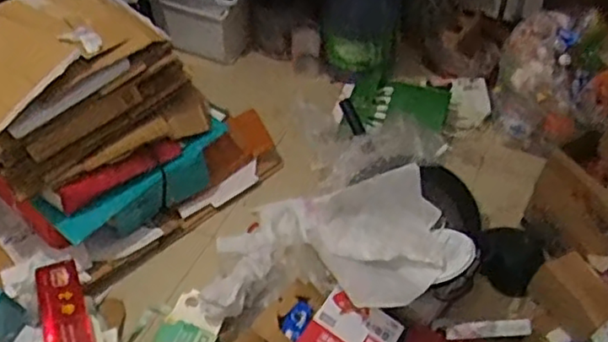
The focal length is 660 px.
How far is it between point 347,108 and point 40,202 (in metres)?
0.717

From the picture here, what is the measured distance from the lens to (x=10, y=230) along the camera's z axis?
5.304 ft

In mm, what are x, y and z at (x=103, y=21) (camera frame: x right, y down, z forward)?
(-451, -335, 1512)

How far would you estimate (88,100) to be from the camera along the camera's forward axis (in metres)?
1.459

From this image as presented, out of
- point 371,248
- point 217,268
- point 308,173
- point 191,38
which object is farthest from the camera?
point 191,38

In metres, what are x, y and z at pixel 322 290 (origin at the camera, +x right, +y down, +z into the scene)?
(0.042, 0.268, 1.486)

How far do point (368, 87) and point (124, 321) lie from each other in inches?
38.07

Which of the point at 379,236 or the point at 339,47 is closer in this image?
the point at 379,236

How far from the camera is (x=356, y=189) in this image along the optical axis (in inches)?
55.77

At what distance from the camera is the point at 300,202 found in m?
1.613

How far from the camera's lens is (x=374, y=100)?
1874 millimetres

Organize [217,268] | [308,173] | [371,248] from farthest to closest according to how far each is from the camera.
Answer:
[308,173]
[217,268]
[371,248]

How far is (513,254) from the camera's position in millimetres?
1570

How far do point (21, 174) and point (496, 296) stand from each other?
1.117m

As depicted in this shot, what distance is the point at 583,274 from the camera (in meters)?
1.423

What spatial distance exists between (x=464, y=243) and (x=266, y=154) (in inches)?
23.36

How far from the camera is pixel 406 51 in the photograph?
1.984 metres

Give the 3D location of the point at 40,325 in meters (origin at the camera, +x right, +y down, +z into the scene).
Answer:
(-0.541, 0.317, 1.365)

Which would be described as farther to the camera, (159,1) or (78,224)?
(159,1)

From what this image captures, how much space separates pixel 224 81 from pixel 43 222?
0.756 m

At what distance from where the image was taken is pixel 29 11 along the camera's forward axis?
55.81 inches

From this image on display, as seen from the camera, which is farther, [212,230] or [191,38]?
[191,38]

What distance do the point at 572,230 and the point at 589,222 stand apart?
0.047 m
